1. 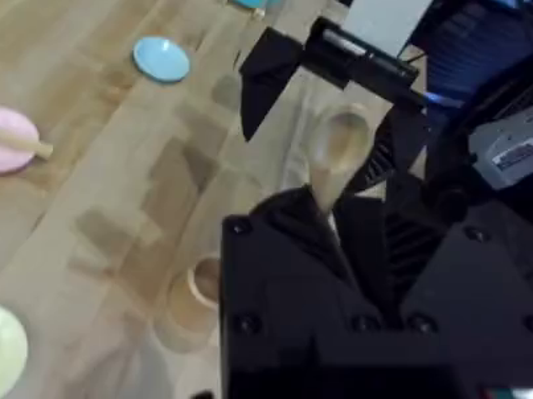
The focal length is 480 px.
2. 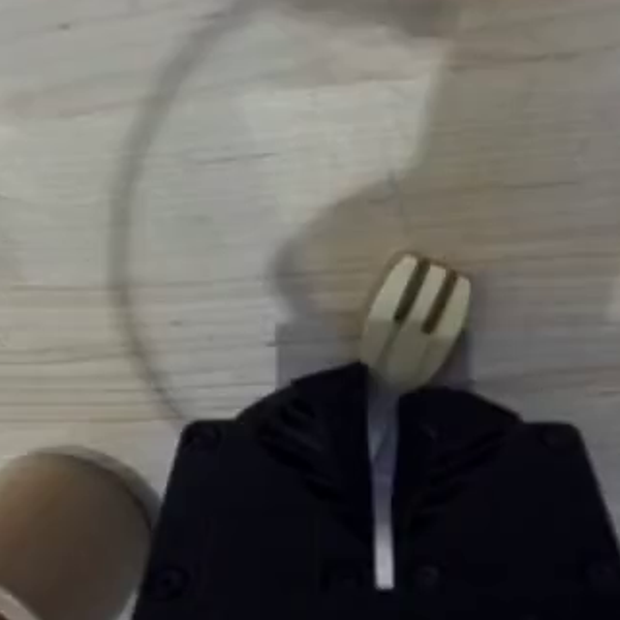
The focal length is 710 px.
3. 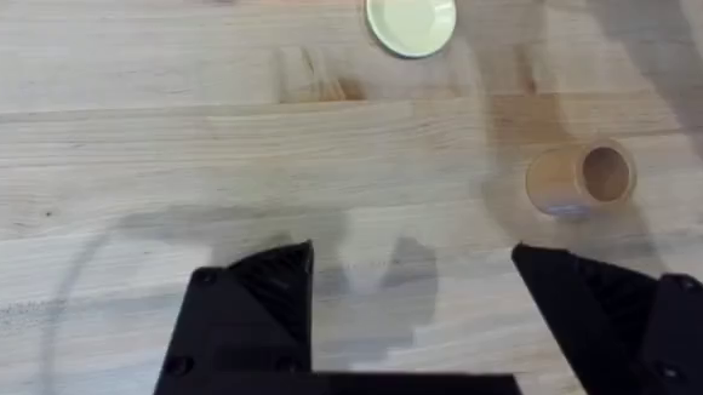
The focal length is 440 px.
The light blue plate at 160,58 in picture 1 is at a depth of 0.67 m.
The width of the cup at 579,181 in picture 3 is 0.05 m.
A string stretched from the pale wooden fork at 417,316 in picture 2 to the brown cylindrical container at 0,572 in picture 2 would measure 0.13 m.
